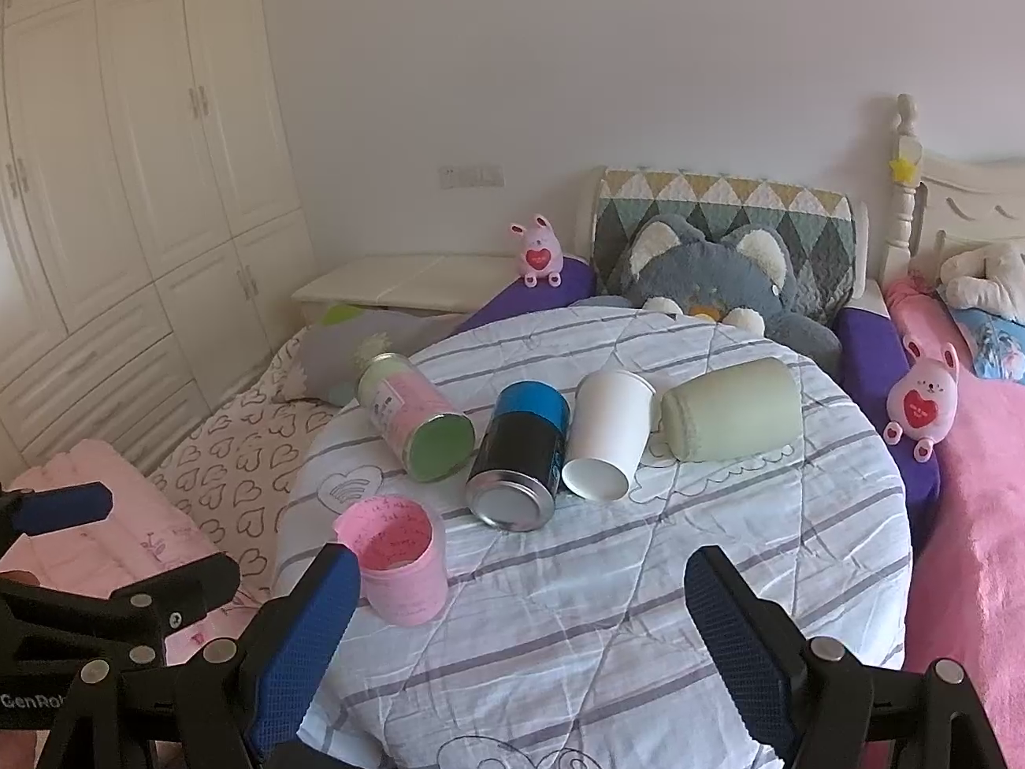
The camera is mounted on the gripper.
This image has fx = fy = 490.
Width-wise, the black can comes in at 6.3 cm.
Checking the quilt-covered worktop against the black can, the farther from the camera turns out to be the black can.
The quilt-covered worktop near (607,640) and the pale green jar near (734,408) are 20.3 cm apart.
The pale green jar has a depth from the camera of 35.7 cm.
